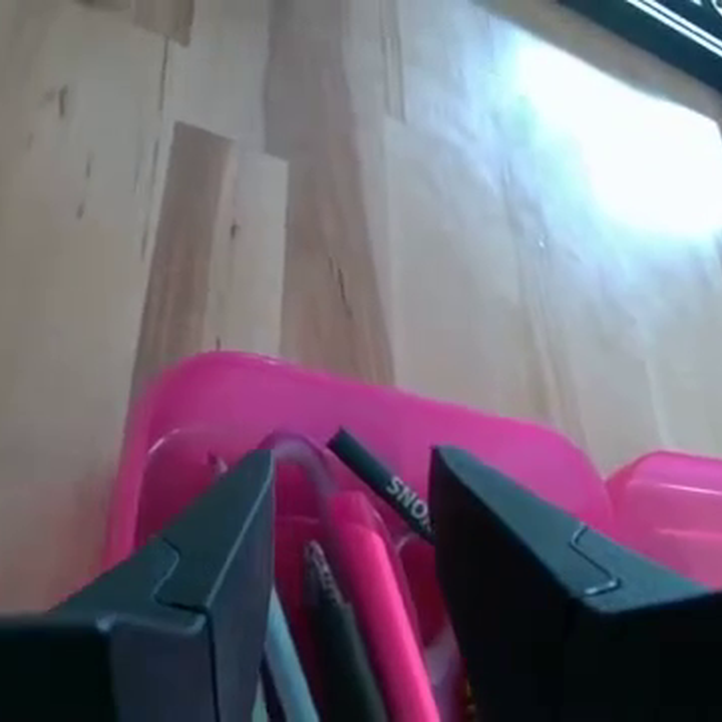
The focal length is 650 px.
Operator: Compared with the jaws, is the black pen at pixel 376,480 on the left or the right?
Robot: Right
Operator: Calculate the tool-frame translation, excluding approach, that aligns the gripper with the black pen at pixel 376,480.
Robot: Right: 1.3 cm and down: 3.3 cm
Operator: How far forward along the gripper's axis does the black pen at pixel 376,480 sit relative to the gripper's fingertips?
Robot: Roughly 5.4 cm
